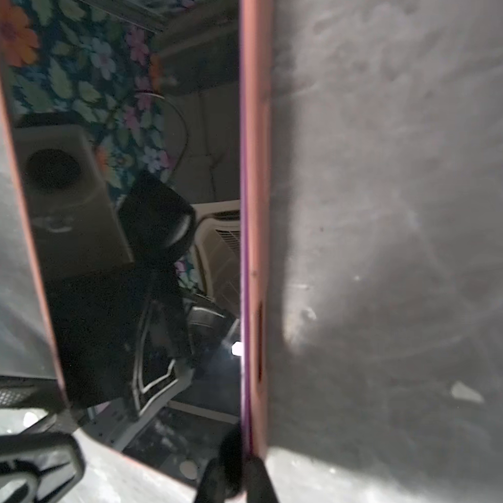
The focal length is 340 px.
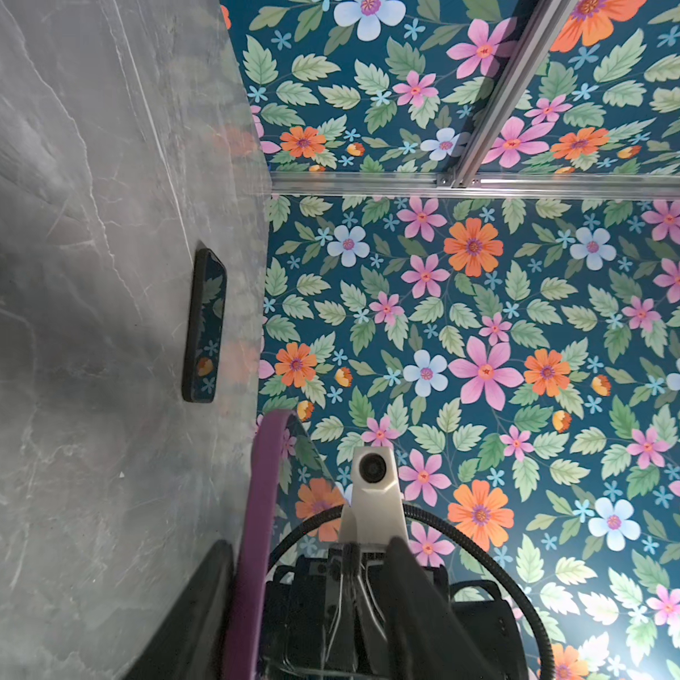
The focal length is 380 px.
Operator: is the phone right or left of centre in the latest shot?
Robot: left
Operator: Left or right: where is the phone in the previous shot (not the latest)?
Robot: left
